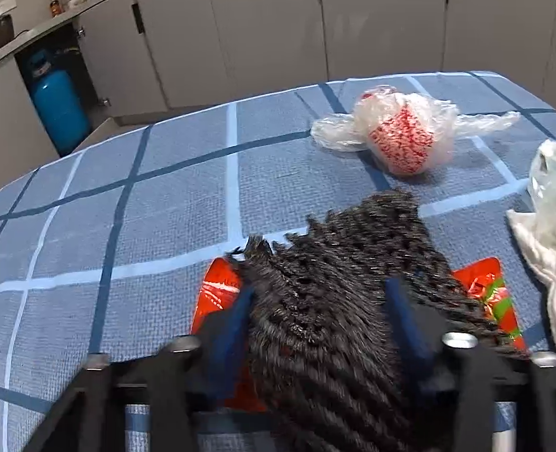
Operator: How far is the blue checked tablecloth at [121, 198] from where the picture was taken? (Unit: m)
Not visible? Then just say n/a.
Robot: around 0.254 metres
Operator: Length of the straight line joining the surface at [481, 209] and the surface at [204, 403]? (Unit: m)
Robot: around 0.198 metres
